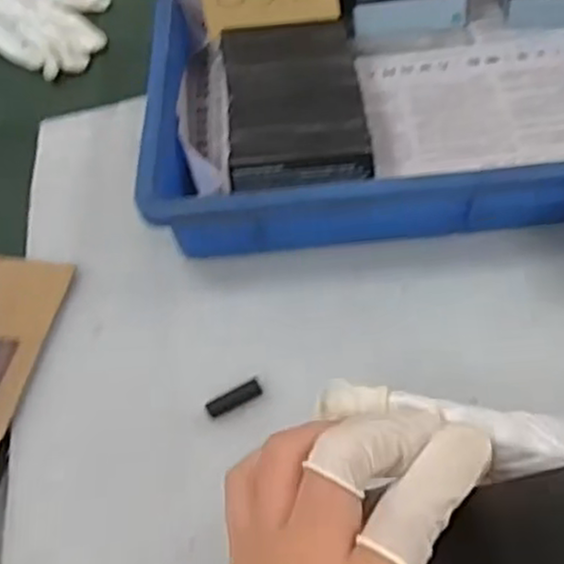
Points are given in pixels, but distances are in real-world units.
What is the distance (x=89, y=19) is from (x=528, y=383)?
1.476ft

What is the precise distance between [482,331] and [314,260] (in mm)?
102

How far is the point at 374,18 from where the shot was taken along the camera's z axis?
1.747 feet

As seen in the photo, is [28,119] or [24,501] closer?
[24,501]

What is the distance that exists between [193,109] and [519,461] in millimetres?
340

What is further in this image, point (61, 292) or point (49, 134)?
point (49, 134)

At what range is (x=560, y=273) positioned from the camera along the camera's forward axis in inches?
16.17

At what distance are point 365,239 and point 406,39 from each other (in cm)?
20.5

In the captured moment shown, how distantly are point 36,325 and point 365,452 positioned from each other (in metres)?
0.25

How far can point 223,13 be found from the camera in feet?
1.56

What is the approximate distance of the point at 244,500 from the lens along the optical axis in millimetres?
260

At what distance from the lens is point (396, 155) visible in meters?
0.47

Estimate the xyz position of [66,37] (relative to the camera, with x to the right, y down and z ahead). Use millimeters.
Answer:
(-174, -198, 559)

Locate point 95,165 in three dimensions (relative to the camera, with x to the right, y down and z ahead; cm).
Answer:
(-13.0, -8.2, 49.3)

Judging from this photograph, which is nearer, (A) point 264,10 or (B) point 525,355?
(B) point 525,355

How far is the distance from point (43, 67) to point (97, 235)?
7.10 inches

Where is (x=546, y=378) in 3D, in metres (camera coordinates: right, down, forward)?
(0.141, 0.050, 0.398)

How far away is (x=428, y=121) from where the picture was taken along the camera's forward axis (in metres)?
0.49

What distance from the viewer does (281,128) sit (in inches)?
16.63

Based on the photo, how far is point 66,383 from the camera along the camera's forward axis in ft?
1.32

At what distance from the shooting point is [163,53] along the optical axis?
1.532 feet

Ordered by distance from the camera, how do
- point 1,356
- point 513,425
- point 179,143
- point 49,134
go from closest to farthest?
point 513,425, point 1,356, point 179,143, point 49,134

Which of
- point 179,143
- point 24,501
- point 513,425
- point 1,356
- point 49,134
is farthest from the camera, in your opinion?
point 49,134
